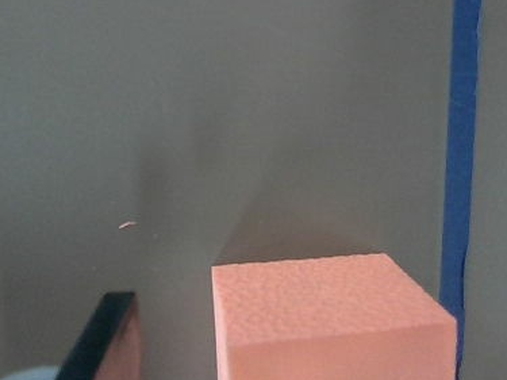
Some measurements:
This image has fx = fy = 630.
The depth of the orange block is 0.15 m.
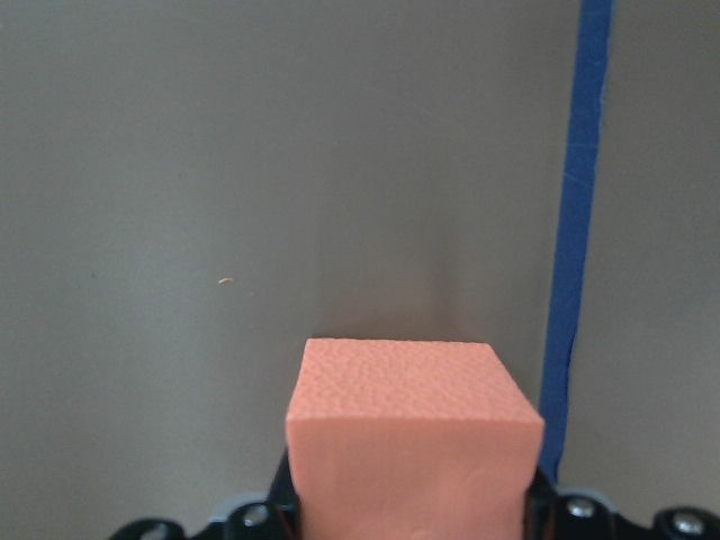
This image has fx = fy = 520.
The depth of the orange block is 0.12 m.
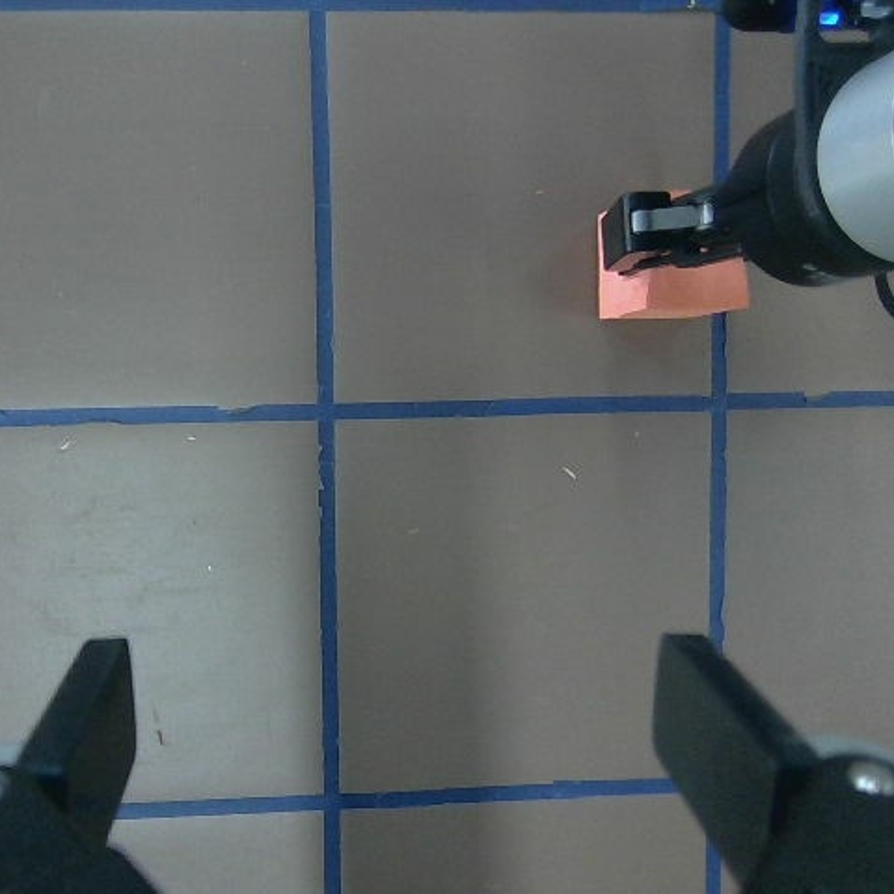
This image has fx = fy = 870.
The depth of the orange block @ x=663, y=293 is 0.46 m.
